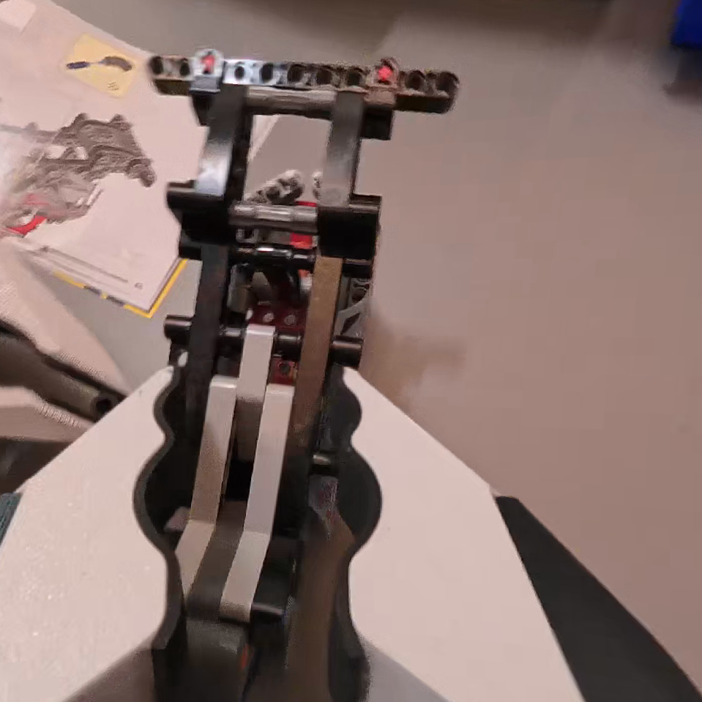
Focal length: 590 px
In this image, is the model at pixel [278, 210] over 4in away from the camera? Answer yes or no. yes
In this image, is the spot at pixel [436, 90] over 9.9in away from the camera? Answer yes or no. no
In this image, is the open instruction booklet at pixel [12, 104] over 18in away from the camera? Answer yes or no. no
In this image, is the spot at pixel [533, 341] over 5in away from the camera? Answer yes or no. yes
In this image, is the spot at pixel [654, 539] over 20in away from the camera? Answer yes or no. no
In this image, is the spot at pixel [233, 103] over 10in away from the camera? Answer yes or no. no
